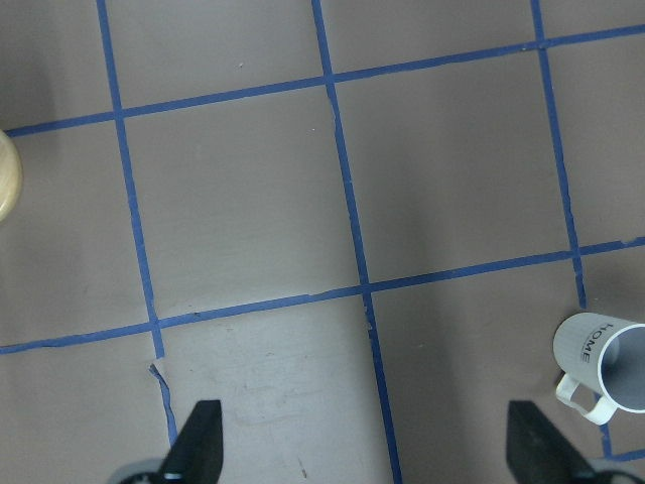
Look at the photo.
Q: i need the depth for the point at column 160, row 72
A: 52.5 cm or so.
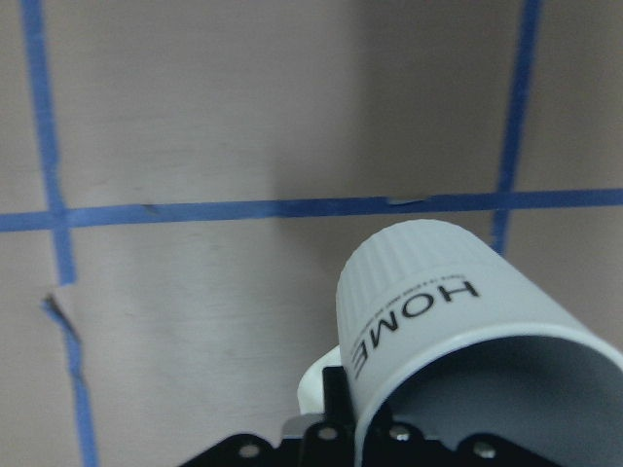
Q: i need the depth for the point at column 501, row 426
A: 16.9 cm or so.
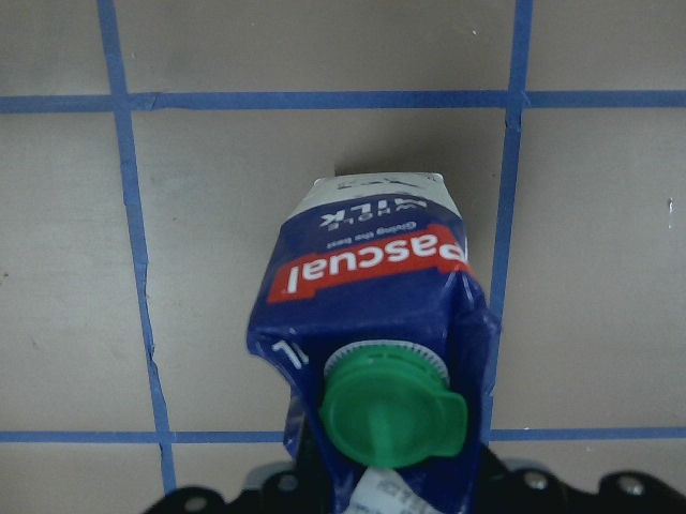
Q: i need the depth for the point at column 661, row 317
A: 34.0 cm or so.
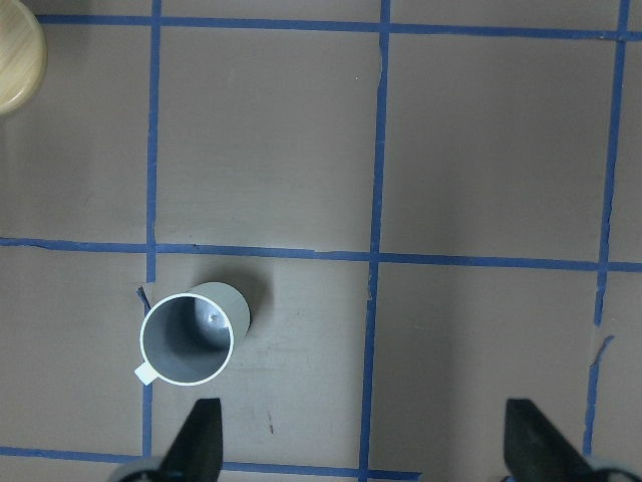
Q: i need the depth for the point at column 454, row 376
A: 50.2 cm or so.
